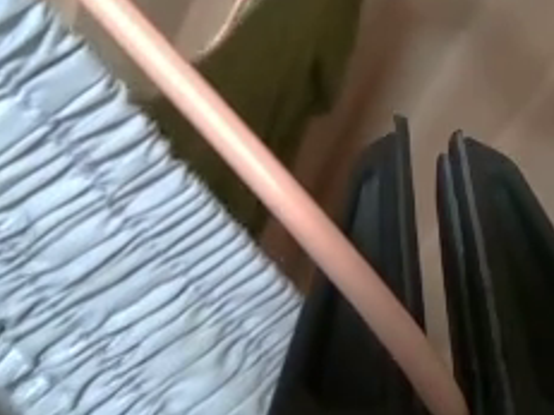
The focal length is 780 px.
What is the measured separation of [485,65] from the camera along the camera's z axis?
70.0 centimetres

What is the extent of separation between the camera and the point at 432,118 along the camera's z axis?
76.4 cm

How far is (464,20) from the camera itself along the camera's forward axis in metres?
0.68

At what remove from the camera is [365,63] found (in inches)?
29.95

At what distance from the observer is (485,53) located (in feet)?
2.27

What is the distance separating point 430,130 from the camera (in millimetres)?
777

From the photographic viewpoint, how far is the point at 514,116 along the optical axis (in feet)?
2.36
